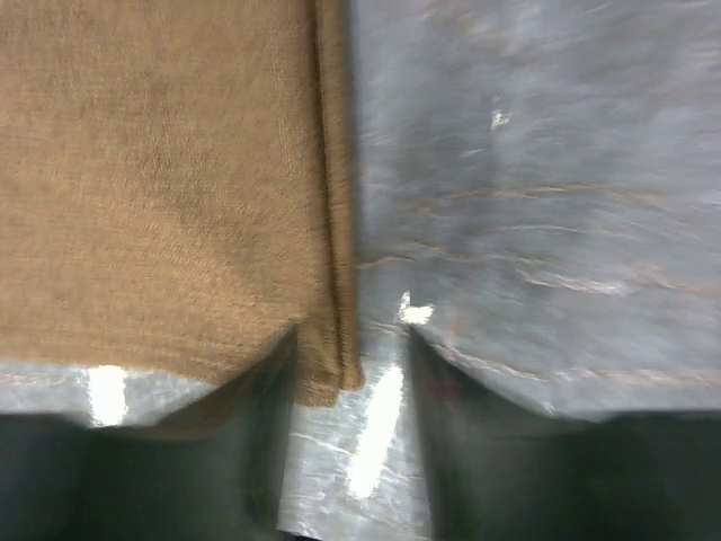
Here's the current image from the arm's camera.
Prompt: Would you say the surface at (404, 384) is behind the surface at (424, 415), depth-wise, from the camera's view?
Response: Yes.

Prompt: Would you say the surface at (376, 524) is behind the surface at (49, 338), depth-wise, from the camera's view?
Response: Yes.

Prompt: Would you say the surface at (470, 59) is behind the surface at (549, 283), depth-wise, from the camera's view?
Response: No.

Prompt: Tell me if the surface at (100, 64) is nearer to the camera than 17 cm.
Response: Yes.

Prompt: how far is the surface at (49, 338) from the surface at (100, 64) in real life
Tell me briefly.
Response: 12.2 cm or so.

